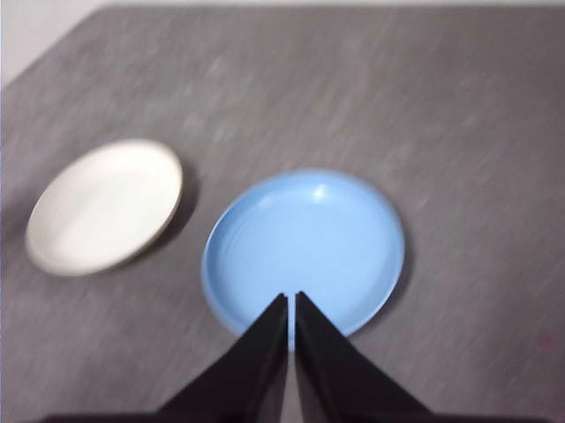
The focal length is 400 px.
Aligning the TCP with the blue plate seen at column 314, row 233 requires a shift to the right.
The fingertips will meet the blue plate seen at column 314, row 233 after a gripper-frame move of 2.7 cm right, 10.5 cm down and 28.4 cm forward.
